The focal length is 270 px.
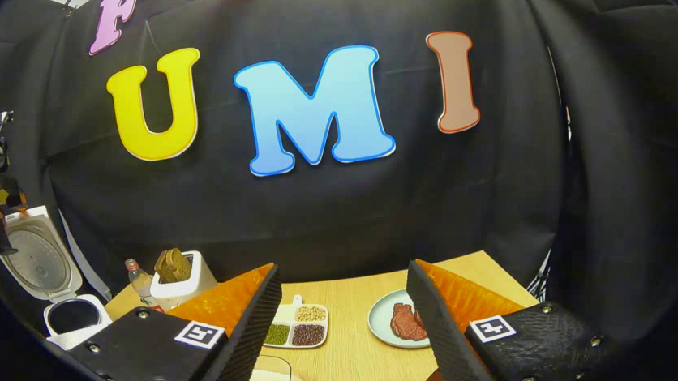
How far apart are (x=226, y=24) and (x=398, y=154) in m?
0.594

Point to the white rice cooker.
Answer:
(62, 314)

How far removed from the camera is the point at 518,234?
2.222ft

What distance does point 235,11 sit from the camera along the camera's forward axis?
18.99 inches

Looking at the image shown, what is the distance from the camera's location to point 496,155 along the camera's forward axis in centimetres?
64.9

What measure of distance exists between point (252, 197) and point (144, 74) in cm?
50.4

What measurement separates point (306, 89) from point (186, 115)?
1.050ft

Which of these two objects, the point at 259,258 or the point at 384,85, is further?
the point at 259,258

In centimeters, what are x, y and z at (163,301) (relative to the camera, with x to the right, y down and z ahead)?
(-36.8, 28.8, 41.3)

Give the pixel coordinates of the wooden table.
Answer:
(354,362)

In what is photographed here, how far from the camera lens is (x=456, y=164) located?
0.646 m

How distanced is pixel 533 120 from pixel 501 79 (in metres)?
0.165

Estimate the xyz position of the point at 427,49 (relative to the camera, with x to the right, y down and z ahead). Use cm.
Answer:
(23.2, -40.5, 54.7)

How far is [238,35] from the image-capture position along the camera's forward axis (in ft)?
1.660

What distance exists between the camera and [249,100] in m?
0.560

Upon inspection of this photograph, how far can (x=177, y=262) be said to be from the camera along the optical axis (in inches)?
19.53

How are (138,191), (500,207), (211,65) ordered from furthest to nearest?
1. (500,207)
2. (138,191)
3. (211,65)

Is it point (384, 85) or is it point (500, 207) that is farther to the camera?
point (500, 207)

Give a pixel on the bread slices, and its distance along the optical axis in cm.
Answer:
[180,277], 47.4 cm

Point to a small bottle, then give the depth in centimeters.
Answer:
[136,277], 43.3 centimeters

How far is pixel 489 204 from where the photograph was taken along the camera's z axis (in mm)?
694
